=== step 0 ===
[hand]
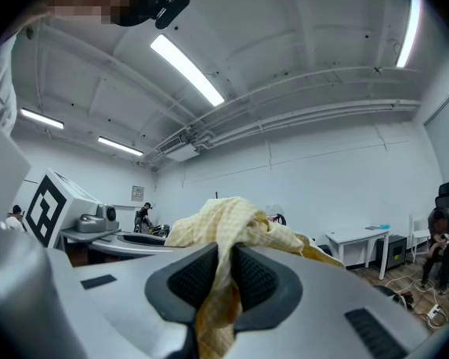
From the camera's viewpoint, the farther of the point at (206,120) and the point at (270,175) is the point at (206,120).
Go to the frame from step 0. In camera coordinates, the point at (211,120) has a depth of 283 centimeters.
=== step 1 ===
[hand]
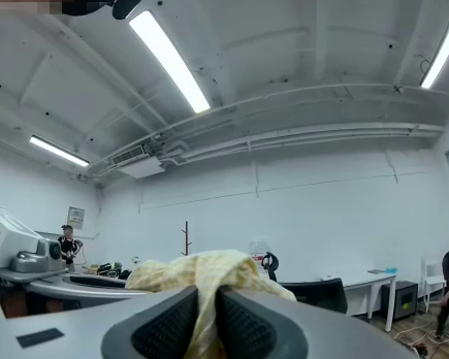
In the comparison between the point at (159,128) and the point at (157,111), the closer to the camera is the point at (157,111).
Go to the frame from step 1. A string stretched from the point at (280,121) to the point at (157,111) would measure 213 centimeters.
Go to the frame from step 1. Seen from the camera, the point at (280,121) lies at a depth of 278 centimeters.
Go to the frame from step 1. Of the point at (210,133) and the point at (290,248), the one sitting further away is the point at (210,133).
